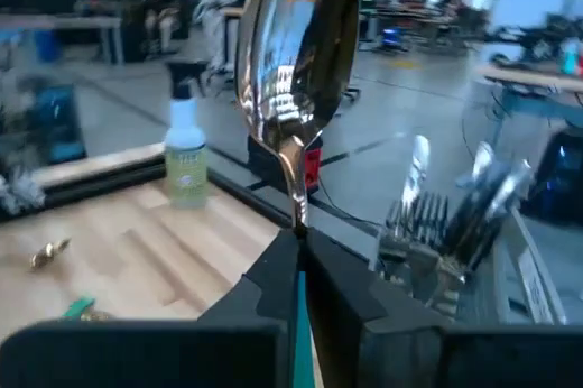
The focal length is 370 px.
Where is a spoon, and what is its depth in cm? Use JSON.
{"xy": [299, 18], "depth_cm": 9.7}
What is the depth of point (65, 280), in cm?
47.2
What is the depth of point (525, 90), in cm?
215.1
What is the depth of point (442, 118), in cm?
367.1
